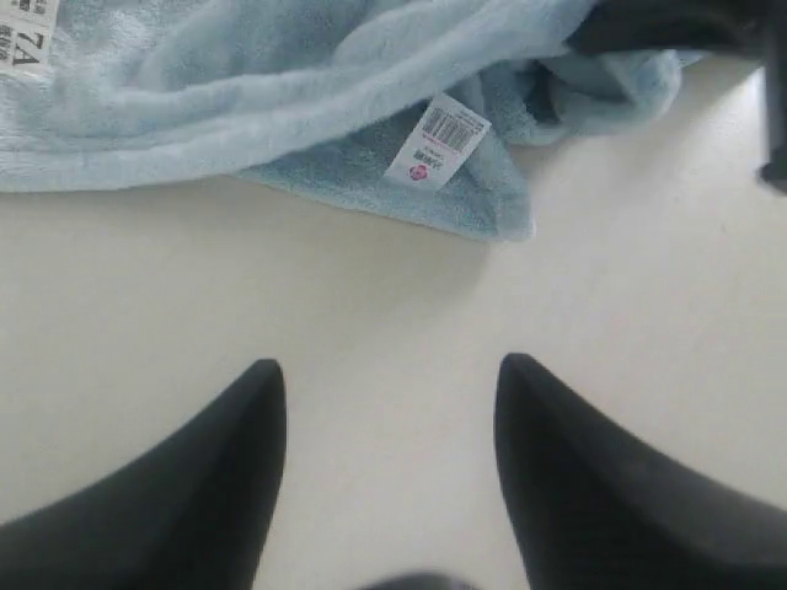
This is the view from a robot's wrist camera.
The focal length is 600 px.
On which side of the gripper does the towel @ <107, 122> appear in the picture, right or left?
left
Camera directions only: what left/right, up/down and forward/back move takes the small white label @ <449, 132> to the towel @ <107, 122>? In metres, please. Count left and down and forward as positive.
+0.150, -0.006, +0.011
